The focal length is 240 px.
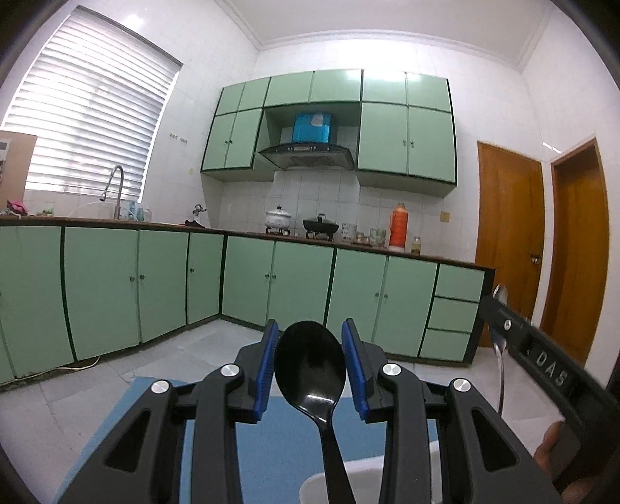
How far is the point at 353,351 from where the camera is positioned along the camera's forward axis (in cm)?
9.3

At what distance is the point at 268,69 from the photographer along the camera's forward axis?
7.427 feet

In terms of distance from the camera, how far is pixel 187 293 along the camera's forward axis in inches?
61.20

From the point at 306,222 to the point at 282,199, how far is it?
1.874ft

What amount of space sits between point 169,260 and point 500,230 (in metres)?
2.727

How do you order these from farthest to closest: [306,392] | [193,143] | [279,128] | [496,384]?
[279,128], [193,143], [496,384], [306,392]

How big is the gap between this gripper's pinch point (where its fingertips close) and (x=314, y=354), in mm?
27

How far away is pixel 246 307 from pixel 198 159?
1.519 meters

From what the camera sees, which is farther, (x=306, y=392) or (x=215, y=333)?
(x=215, y=333)

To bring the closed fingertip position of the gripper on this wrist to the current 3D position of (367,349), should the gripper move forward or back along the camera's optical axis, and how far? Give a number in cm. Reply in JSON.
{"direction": "back", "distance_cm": 3.7}

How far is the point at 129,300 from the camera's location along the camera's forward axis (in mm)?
1046

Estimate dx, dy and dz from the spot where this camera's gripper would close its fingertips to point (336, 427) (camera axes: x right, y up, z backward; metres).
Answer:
(0.041, -0.212, -0.167)

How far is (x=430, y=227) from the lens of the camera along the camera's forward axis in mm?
1908

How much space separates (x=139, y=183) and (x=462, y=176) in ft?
9.181

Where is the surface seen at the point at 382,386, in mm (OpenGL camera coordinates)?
(26, -43, -74)

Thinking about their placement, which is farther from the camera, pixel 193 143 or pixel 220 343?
pixel 193 143

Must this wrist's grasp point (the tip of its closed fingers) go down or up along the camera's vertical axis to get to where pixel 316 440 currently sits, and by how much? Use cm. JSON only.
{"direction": "down", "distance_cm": 21.1}

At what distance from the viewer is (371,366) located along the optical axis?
8.3 cm

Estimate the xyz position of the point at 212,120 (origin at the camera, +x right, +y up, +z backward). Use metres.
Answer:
(-1.024, 1.509, -2.026)

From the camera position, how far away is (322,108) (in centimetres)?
177.9

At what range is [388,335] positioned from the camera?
1557 mm

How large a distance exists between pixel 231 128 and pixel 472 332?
2.695m

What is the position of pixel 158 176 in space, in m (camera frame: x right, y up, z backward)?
(-1.289, 0.746, -1.621)

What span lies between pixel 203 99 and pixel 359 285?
2316 mm

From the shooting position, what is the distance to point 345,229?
67.66 inches

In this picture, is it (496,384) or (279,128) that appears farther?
(279,128)

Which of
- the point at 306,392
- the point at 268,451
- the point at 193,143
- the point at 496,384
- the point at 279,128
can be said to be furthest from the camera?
the point at 279,128
